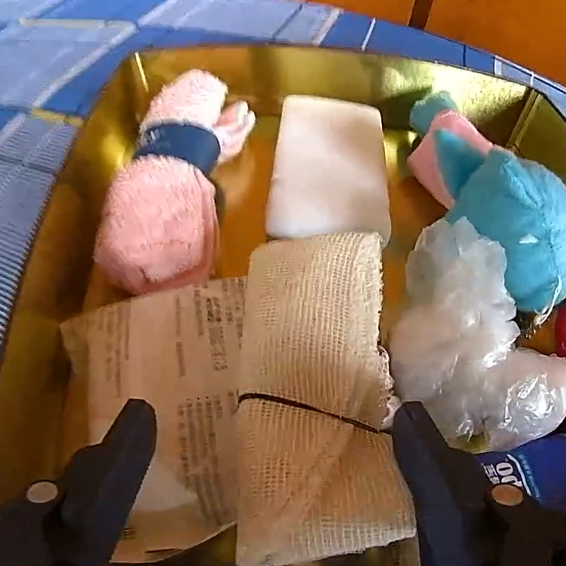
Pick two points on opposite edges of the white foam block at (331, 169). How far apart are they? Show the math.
Real size ≈ 5.7 cm
Endpoints: (273, 165), (386, 173)
Apparent size = √((386 - 273)² + (173 - 165)²) = 113 px
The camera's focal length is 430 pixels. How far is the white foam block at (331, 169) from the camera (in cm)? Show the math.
Depth = focal length × real size / apparent size = 430 × 5.7 / 113 = 21.7 cm
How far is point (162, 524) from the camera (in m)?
0.118
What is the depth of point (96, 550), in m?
0.066
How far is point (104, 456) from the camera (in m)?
0.085
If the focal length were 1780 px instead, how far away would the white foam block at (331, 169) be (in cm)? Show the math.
Depth = focal length × real size / apparent size = 1780 × 5.7 / 113 = 89.8 cm
